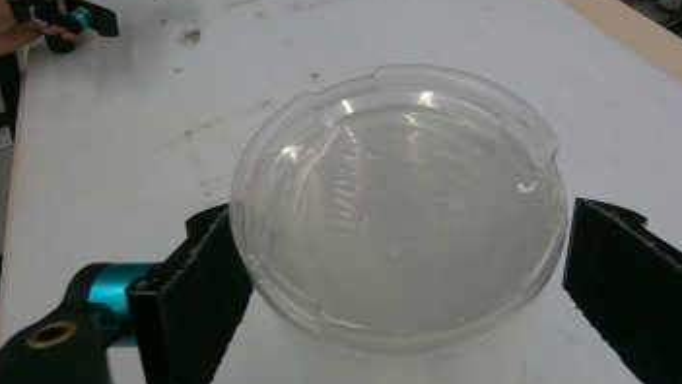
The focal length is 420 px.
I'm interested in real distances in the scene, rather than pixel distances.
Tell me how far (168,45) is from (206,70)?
0.07 metres

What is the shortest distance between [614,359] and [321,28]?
1.201ft

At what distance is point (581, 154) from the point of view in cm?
28.3

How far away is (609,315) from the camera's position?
0.270 feet

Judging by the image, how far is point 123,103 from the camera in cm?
39.3

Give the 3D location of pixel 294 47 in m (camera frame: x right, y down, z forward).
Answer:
(-0.043, -0.137, 0.408)

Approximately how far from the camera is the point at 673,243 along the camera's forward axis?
234 millimetres

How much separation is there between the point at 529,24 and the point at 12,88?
534 mm

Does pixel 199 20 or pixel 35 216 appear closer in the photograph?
pixel 35 216

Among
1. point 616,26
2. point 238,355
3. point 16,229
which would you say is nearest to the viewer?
point 238,355

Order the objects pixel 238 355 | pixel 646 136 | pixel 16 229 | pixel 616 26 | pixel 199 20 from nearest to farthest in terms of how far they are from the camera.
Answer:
pixel 238 355 → pixel 646 136 → pixel 16 229 → pixel 616 26 → pixel 199 20

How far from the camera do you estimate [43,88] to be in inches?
16.81

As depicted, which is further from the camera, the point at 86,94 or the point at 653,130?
the point at 86,94

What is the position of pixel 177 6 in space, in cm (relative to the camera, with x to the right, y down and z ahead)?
(-18.2, -20.8, 48.8)

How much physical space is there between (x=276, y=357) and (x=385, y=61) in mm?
264

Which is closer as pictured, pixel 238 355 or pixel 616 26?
pixel 238 355

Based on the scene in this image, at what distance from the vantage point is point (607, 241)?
82 millimetres

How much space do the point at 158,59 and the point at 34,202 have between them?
0.18m

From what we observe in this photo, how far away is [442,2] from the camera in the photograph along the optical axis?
42.0 cm

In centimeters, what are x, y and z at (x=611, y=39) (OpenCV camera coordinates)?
(23.1, -13.0, 35.1)

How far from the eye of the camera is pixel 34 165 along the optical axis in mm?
360

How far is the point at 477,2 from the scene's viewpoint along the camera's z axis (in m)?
0.41
